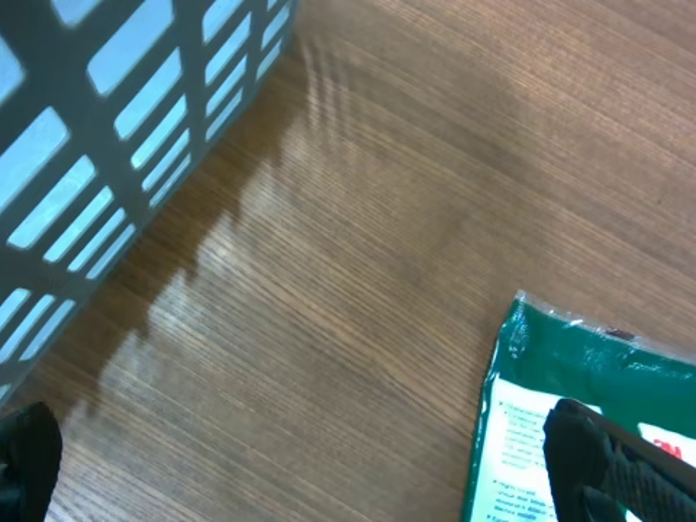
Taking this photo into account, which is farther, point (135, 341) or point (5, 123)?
point (135, 341)

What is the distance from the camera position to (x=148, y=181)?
160 millimetres

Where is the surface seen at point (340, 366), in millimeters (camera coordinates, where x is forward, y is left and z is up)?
(228, 4, -51)

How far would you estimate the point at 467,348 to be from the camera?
24.2 cm

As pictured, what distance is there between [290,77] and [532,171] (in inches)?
5.70

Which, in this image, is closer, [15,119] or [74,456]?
[15,119]

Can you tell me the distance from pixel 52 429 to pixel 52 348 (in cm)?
14.1

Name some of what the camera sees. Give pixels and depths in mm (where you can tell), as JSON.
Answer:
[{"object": "basket wall", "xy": [29, 145]}, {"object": "green package", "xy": [624, 392], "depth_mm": 250}]

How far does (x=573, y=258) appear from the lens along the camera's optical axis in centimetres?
26.4

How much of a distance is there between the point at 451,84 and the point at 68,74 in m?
0.23

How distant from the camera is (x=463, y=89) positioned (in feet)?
0.91

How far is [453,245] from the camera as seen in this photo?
0.25m

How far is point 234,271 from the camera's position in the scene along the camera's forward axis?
22.9cm

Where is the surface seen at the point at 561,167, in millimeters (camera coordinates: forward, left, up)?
(276, -120, 53)

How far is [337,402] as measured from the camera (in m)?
0.22

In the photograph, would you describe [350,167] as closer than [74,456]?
No

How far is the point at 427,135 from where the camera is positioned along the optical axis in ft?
0.87

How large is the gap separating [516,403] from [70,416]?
210 millimetres
